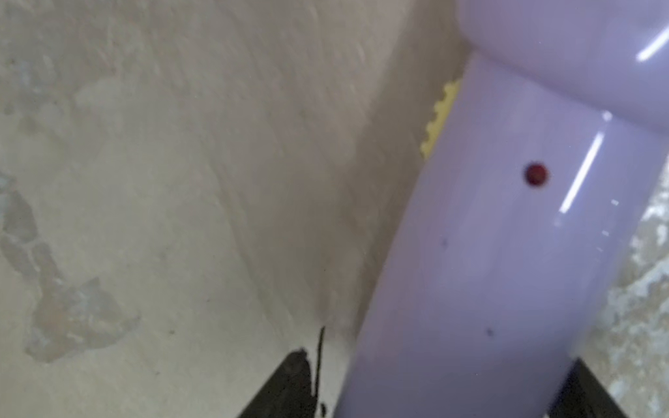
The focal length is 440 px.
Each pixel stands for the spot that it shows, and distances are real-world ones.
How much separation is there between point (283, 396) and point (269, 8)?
7.2 cm

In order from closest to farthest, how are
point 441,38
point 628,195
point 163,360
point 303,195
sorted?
1. point 628,195
2. point 441,38
3. point 303,195
4. point 163,360

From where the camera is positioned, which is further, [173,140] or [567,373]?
[173,140]

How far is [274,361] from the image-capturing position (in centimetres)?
12.5

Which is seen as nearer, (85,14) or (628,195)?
(628,195)

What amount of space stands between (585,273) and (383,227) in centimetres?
4.6

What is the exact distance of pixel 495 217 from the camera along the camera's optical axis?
0.07m

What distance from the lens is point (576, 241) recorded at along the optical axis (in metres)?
0.07

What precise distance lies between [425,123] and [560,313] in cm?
4.4

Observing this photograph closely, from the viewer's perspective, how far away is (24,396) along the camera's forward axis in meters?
0.15

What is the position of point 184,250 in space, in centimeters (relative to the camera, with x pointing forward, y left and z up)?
(12.1, 3.5, -0.8)

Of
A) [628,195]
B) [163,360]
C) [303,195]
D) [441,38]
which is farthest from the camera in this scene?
[163,360]

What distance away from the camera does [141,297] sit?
12.9cm

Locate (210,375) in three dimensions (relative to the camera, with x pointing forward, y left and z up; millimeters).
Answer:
(131, 30, -39)

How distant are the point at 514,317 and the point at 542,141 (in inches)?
1.11

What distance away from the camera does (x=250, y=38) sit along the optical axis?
9.8 cm

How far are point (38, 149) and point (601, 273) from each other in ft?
0.42

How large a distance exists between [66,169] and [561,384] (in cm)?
12.0

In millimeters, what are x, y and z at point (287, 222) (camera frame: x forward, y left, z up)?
(110, 10, -2)

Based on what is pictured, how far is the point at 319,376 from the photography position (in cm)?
12.2

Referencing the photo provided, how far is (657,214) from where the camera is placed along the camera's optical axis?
0.279 feet

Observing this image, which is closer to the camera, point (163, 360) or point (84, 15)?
point (84, 15)

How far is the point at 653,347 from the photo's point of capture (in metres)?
0.10
